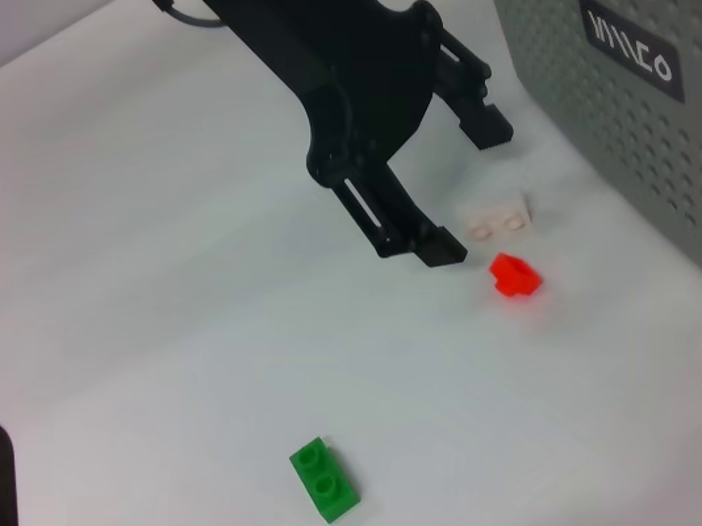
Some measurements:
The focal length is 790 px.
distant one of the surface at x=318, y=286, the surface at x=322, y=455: surface at x=318, y=286
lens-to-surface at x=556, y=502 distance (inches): 11.3
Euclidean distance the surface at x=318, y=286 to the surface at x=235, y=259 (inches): 2.4
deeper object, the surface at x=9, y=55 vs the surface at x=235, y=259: surface at x=9, y=55
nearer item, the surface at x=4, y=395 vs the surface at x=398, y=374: surface at x=398, y=374
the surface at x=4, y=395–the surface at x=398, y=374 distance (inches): 9.3
